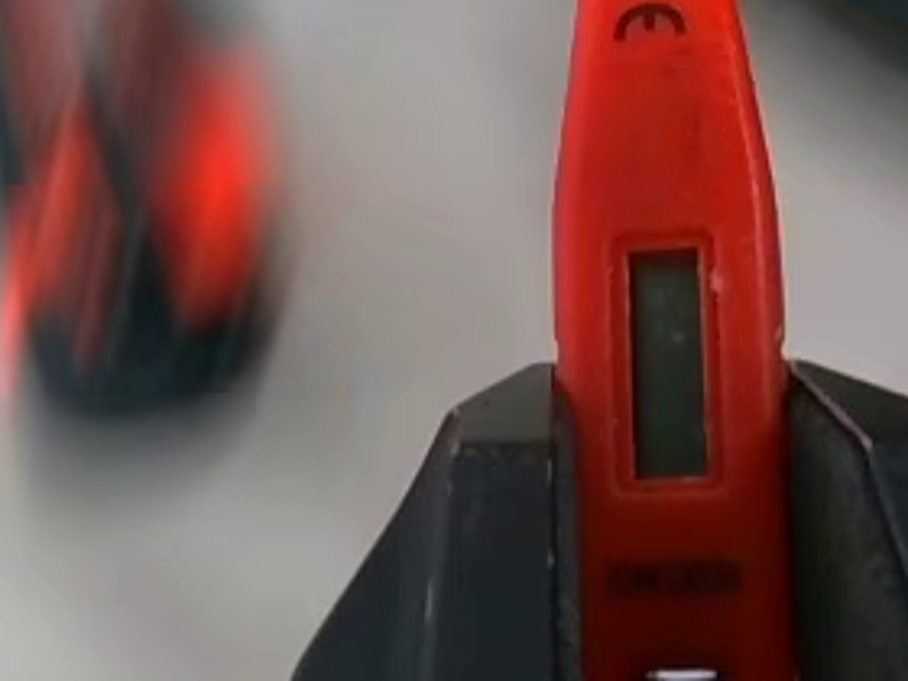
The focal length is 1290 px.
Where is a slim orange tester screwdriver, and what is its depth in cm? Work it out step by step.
Pixel: (672, 358)
Edge pixels: (558, 299), (779, 290)
Size in pixels = sqrt((779 - 558)^2 + (299 - 290)^2) = 221 px
True size ≈ 1.5 cm
Distance from the camera = focal length * true size / size in pixels = 1290 * 1.5 / 221 = 8.8 cm
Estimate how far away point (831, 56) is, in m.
0.164
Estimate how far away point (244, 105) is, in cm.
16.1
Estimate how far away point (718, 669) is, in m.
0.085
